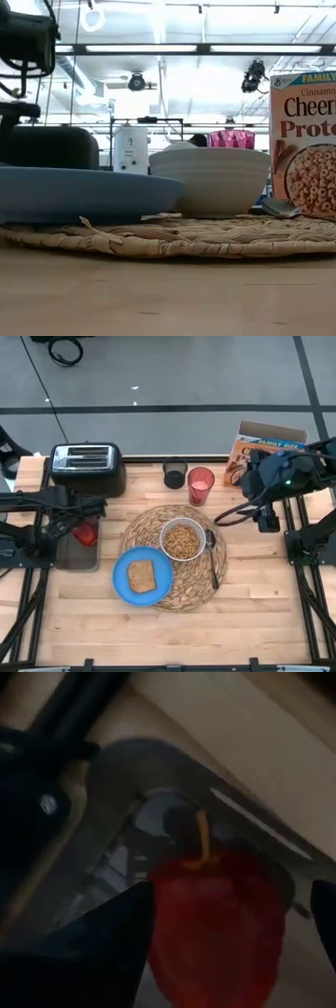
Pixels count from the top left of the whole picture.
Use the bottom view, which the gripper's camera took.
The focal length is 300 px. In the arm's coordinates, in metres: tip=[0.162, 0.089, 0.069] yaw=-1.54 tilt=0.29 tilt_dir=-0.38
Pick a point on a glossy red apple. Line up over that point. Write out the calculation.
Glossy red apple: pixel (216, 923)
Spot straight below the gripper: (227, 881)
Gap right in the picture ≈ -0.005 m
Gap up in the picture ≈ -0.018 m
Picture right, in the arm's axes = (cos(yaw), sin(yaw)) = (cos(-1.54), sin(-1.54)) = (0.031, -1.000)
Picture up, in the arm's axes = (-sin(yaw), cos(yaw)) = (1.000, 0.031)
Move = gap right · picture right + gap up · picture up = -0.005 · (0.031, -1.000) + (-0.018) · (1.000, 0.031) = (-0.018, 0.004) m
Goal = tip + move = (0.162, 0.089) + (-0.018, 0.004) = (0.144, 0.093) m
Distance to move = √((-0.018)² + 0.004²) = 0.018 m
Lined up before moving (within 0.02 m)? 0.018 < 0.02, so yes
